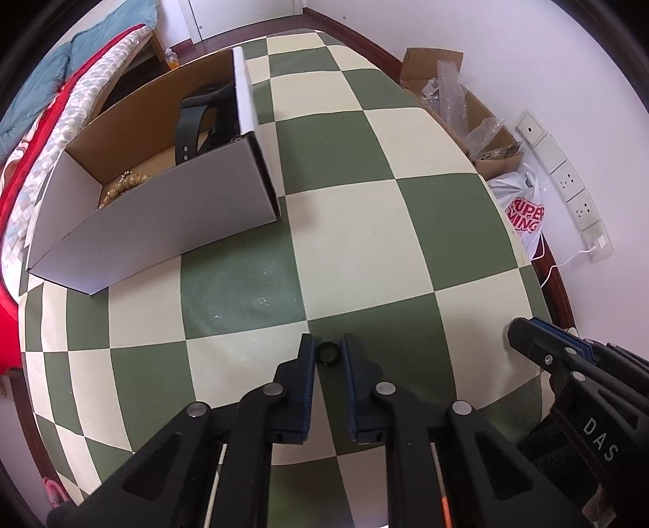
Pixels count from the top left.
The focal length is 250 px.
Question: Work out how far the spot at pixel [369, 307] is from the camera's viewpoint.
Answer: Somewhere near 13.1 cm.

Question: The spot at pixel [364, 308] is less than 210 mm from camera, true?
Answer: yes

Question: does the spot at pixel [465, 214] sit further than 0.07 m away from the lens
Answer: yes

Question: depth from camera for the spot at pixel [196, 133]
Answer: The camera is 11.9 cm from the spot at pixel [196, 133].

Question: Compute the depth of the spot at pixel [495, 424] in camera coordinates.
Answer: 10.9 cm, roughly.

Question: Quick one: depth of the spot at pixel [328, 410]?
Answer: It's roughly 11.7 cm from the lens.

